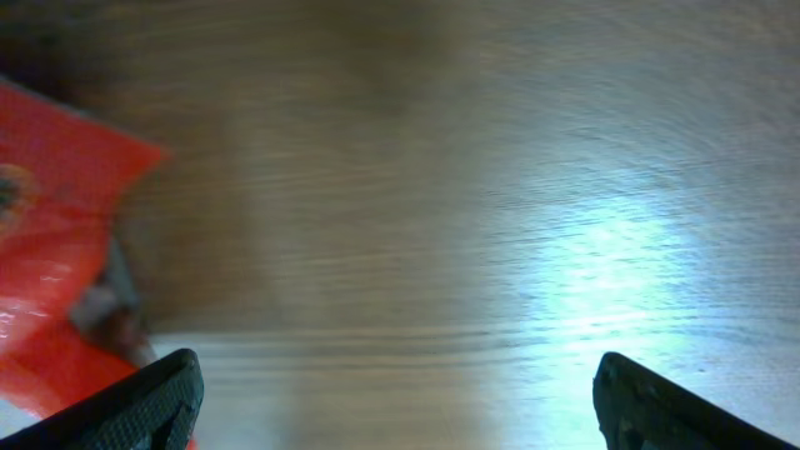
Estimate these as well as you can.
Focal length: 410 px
Question: Estimate the distance from the fingertips to the red snack packet seen at x=70, y=161. Give it in mm.
Answer: 123 millimeters.

